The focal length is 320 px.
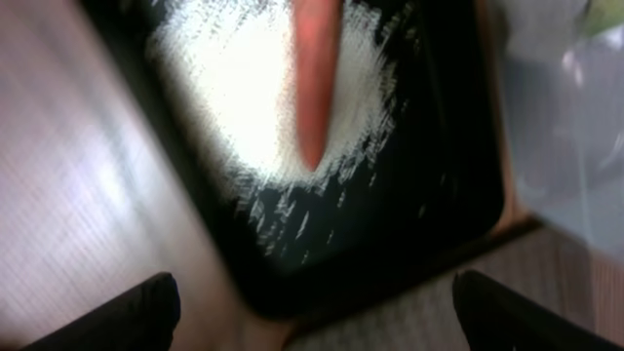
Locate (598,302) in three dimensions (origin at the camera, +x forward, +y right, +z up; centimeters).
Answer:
(32.7, 29.4, -13.2)

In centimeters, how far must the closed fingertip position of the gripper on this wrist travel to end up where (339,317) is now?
19.5

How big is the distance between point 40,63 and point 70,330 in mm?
180

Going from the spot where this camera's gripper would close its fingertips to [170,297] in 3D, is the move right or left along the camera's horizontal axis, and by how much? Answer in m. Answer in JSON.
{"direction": "left", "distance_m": 0.041}

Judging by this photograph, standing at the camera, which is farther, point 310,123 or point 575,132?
point 575,132

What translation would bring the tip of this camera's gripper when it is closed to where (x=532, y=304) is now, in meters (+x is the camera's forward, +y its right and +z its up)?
(-0.025, 0.049, 0.005)

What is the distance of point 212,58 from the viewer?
0.188 meters

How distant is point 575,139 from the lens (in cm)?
25.0

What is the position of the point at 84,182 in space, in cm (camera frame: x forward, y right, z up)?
(19.7, -14.6, -0.4)

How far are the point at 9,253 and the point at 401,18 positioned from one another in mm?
294

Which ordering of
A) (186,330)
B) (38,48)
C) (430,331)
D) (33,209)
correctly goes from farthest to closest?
(430,331) → (186,330) → (33,209) → (38,48)

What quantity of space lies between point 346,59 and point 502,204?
5.54 inches

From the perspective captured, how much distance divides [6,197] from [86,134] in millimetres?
64

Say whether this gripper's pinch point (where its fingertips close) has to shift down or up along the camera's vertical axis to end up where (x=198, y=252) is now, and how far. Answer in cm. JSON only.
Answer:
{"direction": "down", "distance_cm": 2.1}

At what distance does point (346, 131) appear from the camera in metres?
0.218

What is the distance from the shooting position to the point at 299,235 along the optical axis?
0.767 ft

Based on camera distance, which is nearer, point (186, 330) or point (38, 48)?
point (38, 48)

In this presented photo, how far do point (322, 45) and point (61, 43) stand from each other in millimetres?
146

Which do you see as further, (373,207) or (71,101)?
(373,207)

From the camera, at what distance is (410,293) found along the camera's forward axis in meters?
0.273

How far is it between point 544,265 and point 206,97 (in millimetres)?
328

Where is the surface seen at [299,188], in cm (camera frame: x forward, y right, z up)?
(22.3, -1.1, -0.9)

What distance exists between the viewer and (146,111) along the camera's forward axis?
18.9cm

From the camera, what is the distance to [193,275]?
0.231 metres

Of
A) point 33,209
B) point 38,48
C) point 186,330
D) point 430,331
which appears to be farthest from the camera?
point 430,331

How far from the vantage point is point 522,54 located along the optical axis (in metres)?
0.211

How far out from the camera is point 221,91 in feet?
0.637
